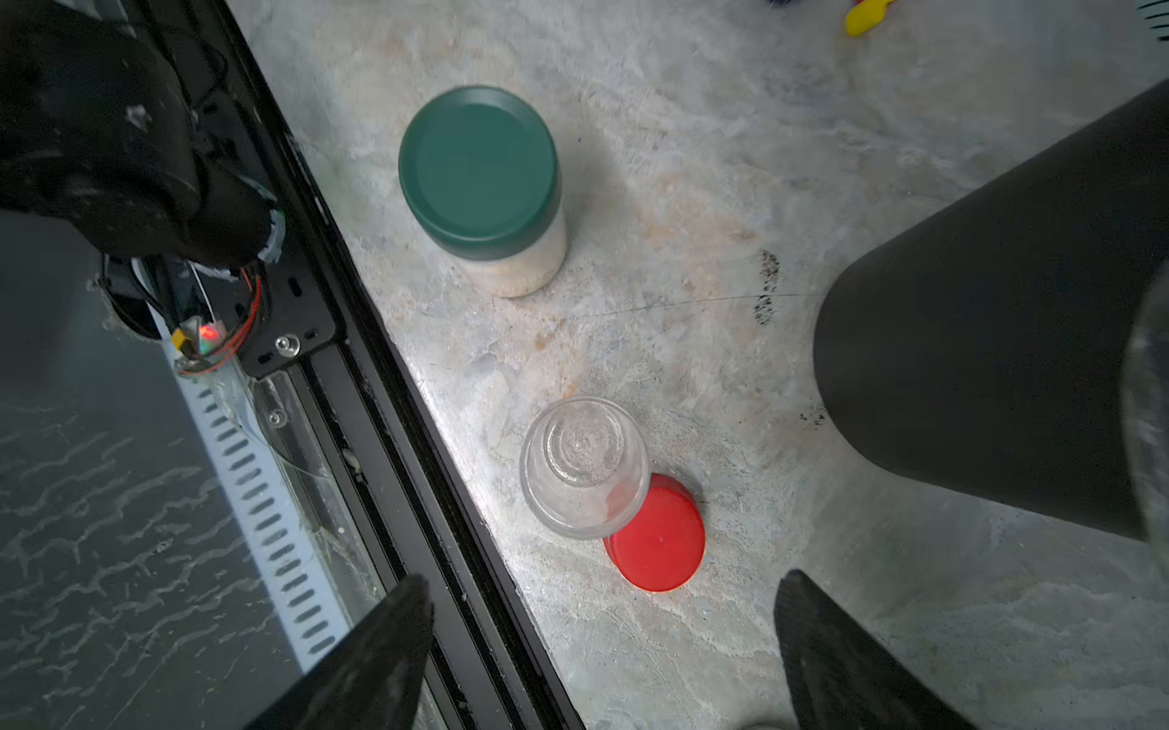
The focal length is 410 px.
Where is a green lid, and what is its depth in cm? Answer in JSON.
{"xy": [477, 156], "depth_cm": 21.2}
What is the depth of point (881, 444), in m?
0.29
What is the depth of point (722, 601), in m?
0.31
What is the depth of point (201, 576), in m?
0.28
